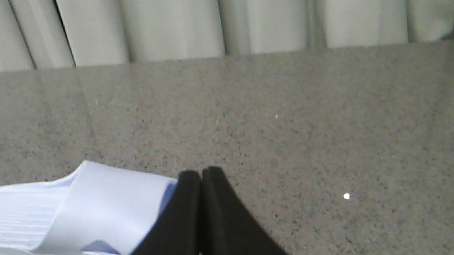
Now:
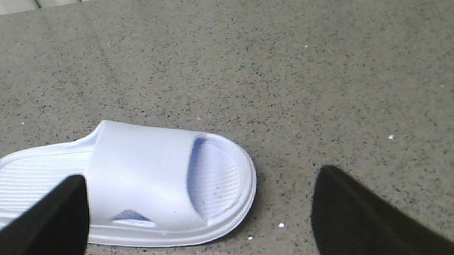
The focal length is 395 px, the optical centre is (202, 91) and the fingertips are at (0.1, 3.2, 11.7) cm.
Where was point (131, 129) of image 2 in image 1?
[109, 170]
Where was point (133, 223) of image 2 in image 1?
out of view
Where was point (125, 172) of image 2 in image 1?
[100, 204]
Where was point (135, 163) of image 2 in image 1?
[110, 198]
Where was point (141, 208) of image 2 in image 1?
[112, 239]
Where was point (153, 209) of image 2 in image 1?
[123, 240]
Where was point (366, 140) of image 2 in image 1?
[324, 197]
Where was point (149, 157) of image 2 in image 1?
[124, 194]
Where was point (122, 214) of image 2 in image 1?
[92, 245]
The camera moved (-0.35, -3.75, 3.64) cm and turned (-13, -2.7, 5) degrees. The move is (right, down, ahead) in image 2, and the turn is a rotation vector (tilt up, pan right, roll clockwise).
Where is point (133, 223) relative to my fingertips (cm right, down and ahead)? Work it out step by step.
In image 1: out of view, so can't triangulate
Depth: about 28.7 cm
Right of the camera = (x - centre x) * depth / focal length = (133 - 202) * 28.7 / 395 = -5.0 cm
Down from the camera = (y - centre y) * depth / focal length = (223 - 91) * 28.7 / 395 = 9.6 cm
Offset = (right, down, depth) - fingertips = (-5.0, 9.6, 28.7) - (0.1, 3.2, 11.7) = (-5.1, 6.4, 17.0) cm
Between the fingers? no
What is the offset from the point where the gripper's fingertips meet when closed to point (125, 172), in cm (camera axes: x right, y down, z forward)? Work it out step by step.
In image 1: (100, 204)
Lens distortion: small
Without the rotation = (100, 204) rotated by (13, 2.7, -5) degrees = (129, 118)
Parallax in y = 118 - 172 = -54 px
Pixels from centre = 118 - 91 = 27 px
Depth = (focal length * move down - pixels from centre * move ahead) / parallax = (395 * (-3.75) - 27 * 3.64) / (-54) = (-1481.25 - 98.28) / (-54) = -1579.53 / (-54) = 29.3 cm
Right of the camera = (x - centre x) * depth / focal length = (125 - 202) * 29.3 / 395 = -5.7 cm
Down from the camera = (y - centre y) * depth / focal length = (172 - 91) * 29.3 / 395 = 6.0 cm
Offset = (right, down, depth) - fingertips = (-5.7, 6.0, 29.3) - (0.1, 3.2, 11.7) = (-5.8, 2.8, 17.6) cm
Between the fingers? no
